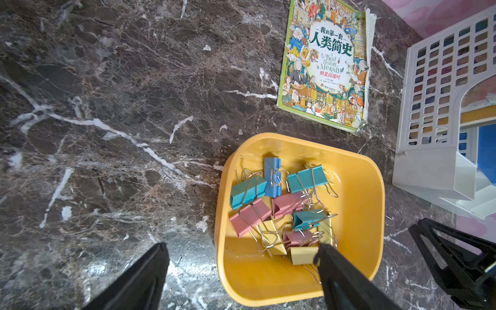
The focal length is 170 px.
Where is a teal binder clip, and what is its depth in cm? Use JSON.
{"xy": [247, 191], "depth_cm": 21.9}
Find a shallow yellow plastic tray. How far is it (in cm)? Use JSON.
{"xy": [260, 280], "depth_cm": 19.5}
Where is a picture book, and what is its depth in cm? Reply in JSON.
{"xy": [329, 35], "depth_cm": 31.2}
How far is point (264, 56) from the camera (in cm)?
26.5
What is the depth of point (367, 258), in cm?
24.8
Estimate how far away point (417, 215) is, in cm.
39.9
